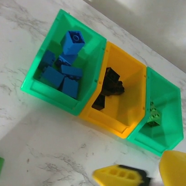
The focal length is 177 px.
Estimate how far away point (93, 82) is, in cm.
32.7
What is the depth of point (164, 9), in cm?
52.4
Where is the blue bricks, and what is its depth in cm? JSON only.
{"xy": [61, 75], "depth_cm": 35.5}
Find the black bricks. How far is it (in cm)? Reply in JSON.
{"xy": [109, 86], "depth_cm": 40.3}
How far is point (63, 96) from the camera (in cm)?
32.8
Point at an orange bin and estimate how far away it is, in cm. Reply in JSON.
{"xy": [126, 63], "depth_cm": 42.2}
